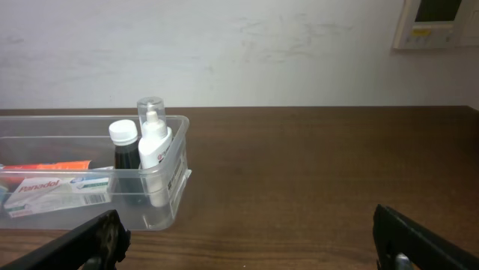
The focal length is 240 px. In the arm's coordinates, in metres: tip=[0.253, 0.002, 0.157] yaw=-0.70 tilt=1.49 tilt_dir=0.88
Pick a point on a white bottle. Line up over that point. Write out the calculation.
White bottle: pixel (155, 141)
Spot straight below the gripper: below the picture
Offset right in the picture ≈ -0.102 m
Offset up in the picture ≈ 0.183 m
Picture right, in the arm's axes = (cos(yaw), sin(yaw)) = (cos(-0.70), sin(-0.70)) = (0.765, -0.644)
Picture up, in the arm's axes = (-sin(yaw), cos(yaw)) = (0.644, 0.765)
Move = offset right × picture right + offset up × picture up = -0.102 × (0.765, -0.644) + 0.183 × (0.644, 0.765) = (0.040, 0.206) m
New position = tip + move = (0.253, 0.002) + (0.040, 0.206) = (0.293, 0.208) m
Distance to move = √(0.040² + 0.206²) = 0.210 m
Lined up to begin with (within 0.02 m)? 0.210 ≥ 0.02, so no
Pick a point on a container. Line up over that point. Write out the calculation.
Container: pixel (40, 139)
Spot straight below the gripper: below the picture
Offset right in the picture ≈ -0.314 m
Offset up in the picture ≈ 0.257 m
Picture right, in the arm's axes = (cos(yaw), sin(yaw)) = (cos(-0.70), sin(-0.70)) = (0.765, -0.644)
Picture up, in the arm's axes = (-sin(yaw), cos(yaw)) = (0.644, 0.765)
Move = offset right × picture right + offset up × picture up = -0.314 × (0.765, -0.644) + 0.257 × (0.644, 0.765) = (-0.075, 0.399) m
New position = tip + move = (0.253, 0.002) + (-0.075, 0.399) = (0.178, 0.401) m
Distance to move = √((-0.075)² + 0.399²) = 0.406 m
Lined up to begin with (within 0.02 m)? 0.406 ≥ 0.02, so no
